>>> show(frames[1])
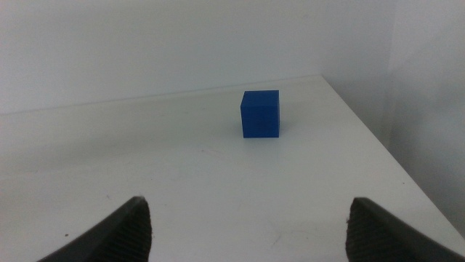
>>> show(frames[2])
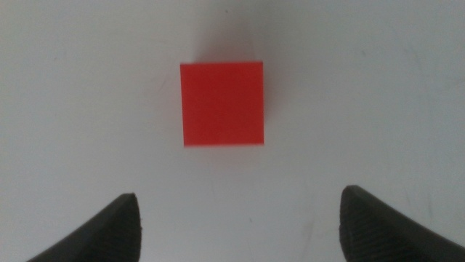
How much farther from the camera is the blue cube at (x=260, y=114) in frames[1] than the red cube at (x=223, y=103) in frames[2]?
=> 245 mm
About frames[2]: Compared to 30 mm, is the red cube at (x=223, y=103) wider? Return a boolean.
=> true
